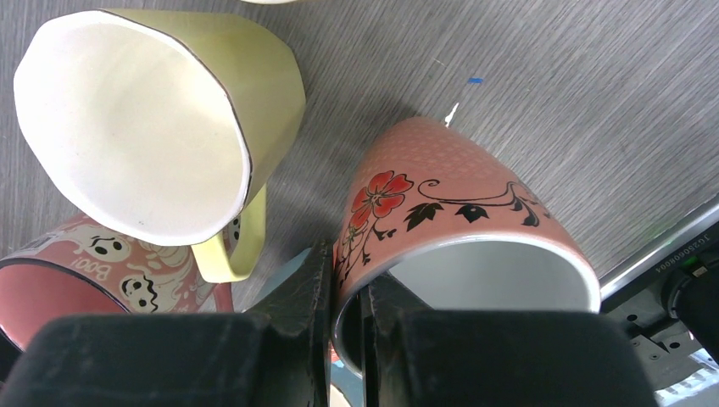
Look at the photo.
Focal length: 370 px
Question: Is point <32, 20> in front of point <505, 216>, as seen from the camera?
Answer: No

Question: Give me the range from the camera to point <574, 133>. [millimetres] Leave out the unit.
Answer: 206

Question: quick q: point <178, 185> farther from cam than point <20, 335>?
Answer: No

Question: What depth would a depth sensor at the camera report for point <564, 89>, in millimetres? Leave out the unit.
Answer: 196

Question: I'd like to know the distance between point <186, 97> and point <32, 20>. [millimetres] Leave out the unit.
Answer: 124

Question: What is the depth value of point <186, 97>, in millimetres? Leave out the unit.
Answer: 197

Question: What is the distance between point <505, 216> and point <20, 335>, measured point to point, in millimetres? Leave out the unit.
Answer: 236

